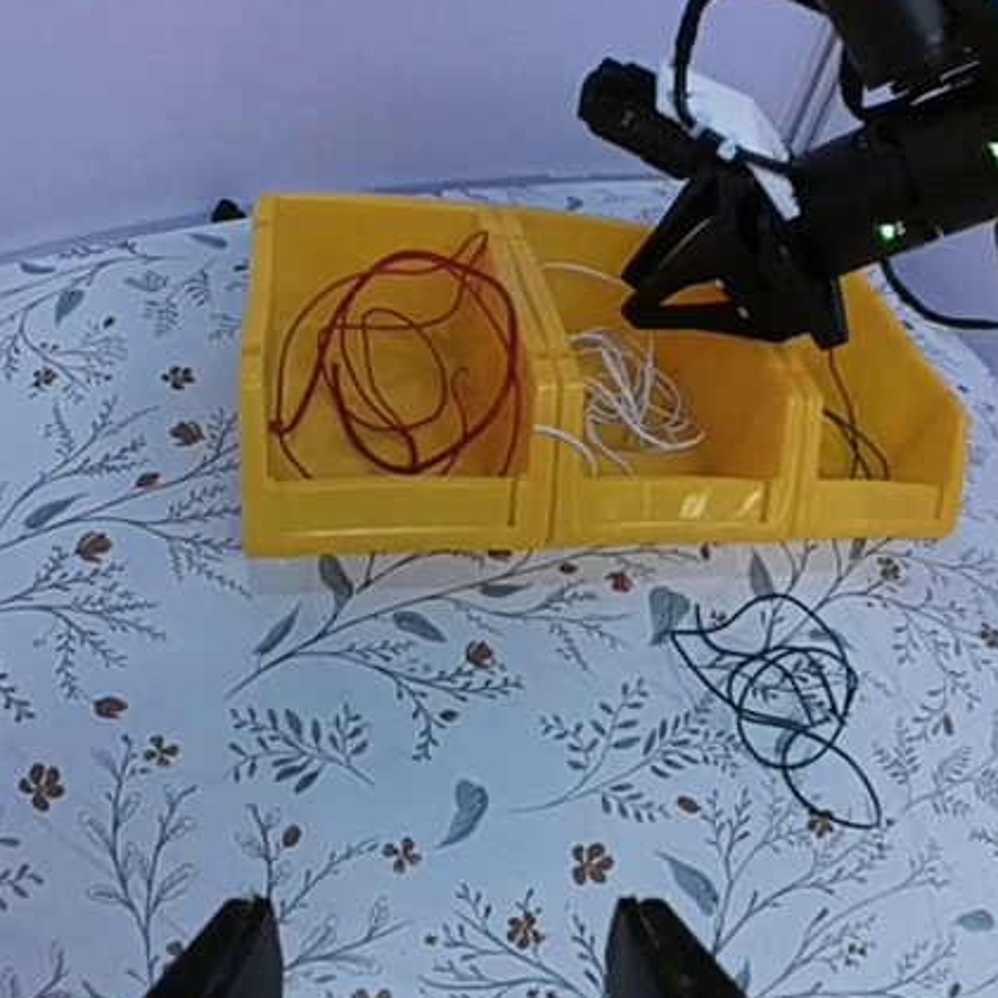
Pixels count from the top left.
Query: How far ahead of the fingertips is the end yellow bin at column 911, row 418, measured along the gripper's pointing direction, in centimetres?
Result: 32.4cm
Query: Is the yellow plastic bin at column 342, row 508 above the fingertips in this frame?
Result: yes
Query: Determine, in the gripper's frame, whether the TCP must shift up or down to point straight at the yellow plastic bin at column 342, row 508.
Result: down
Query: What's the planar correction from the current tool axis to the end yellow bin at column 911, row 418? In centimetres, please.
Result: right by 26.0cm, down by 2.9cm
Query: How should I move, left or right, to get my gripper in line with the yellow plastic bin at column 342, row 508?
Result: left
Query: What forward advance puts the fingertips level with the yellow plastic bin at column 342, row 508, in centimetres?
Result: 21.4cm
